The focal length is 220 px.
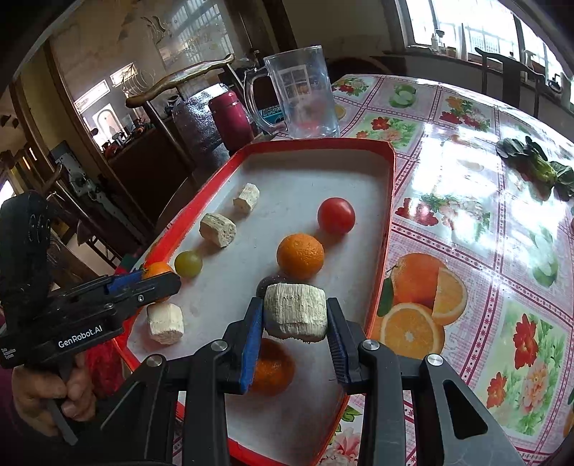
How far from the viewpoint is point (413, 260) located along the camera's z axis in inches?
6.08

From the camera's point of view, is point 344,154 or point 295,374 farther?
point 344,154

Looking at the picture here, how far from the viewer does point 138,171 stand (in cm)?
85.8

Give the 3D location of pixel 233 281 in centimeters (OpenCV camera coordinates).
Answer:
(-5.1, 3.0, 18.4)

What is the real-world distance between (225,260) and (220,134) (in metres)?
0.358

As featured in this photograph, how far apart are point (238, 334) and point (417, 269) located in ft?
0.444

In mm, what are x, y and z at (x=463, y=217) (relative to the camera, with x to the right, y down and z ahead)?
(161, -27, 162)

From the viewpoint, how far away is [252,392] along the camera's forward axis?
0.400 ft

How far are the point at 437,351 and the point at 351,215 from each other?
0.394 ft

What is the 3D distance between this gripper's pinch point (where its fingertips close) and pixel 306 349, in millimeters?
32

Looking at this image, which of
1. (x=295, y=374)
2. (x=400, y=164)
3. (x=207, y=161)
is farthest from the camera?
(x=207, y=161)

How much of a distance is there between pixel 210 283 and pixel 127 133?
4.168ft

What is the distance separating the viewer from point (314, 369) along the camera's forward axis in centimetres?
12.4

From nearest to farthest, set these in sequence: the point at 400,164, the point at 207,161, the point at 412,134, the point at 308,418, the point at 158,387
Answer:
1. the point at 158,387
2. the point at 308,418
3. the point at 400,164
4. the point at 412,134
5. the point at 207,161

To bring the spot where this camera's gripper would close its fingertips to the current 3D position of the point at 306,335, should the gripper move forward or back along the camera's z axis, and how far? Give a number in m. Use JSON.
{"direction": "back", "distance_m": 0.030}

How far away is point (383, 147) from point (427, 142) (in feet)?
0.332

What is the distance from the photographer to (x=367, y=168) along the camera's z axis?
229 mm

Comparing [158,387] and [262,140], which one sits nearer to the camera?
[158,387]

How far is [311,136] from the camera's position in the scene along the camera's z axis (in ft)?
0.956

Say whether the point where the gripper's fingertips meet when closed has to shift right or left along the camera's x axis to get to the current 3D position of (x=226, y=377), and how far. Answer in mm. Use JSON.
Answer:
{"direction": "left", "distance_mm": 24}

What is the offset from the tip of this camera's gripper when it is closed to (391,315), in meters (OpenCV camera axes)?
(0.066, 0.010, 0.005)

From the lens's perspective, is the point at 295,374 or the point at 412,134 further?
the point at 412,134

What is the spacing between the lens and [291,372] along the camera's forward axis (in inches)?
4.28

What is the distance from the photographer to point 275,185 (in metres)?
0.255

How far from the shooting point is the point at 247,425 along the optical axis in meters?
0.107

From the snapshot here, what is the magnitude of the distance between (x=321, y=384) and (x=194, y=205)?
222mm

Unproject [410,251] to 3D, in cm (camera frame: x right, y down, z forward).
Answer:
(9.4, 0.4, 15.9)
